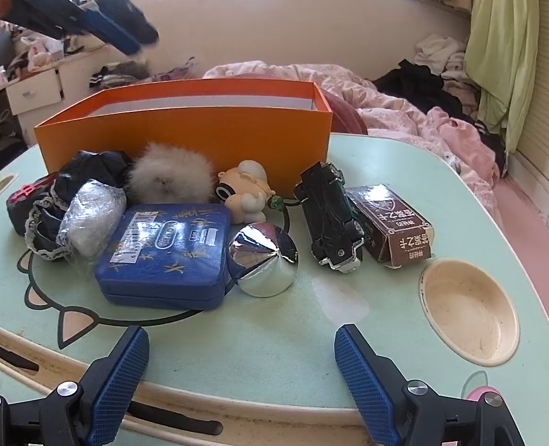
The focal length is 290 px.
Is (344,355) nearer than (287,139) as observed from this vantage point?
Yes

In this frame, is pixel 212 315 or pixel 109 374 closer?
pixel 109 374

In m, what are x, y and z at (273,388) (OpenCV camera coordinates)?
(0.001, 0.067, 0.104)

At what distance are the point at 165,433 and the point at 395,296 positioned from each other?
0.132 metres

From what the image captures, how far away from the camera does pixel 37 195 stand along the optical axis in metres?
0.152

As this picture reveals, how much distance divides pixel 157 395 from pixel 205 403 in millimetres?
21

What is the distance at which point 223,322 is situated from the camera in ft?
0.422

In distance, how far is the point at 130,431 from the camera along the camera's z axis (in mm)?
83

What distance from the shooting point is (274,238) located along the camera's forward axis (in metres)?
0.147

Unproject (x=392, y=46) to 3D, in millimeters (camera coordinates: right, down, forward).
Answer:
(622, -909, 1198)

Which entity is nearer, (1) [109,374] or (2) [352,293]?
(1) [109,374]

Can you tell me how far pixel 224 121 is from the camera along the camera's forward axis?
0.593ft

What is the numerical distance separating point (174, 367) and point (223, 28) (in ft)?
4.817

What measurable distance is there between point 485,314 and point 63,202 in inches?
10.80

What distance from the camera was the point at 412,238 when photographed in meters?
0.157

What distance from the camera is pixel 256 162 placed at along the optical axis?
7.66 inches

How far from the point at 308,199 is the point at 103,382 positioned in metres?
0.149

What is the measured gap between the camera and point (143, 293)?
0.123 m

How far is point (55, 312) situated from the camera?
119 millimetres

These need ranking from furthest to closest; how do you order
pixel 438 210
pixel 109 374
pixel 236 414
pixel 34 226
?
pixel 438 210 → pixel 34 226 → pixel 236 414 → pixel 109 374

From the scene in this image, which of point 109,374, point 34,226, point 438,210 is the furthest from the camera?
point 438,210

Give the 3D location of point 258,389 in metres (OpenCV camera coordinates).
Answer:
(-0.005, 0.067, 0.103)

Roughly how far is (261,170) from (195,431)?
15.7cm
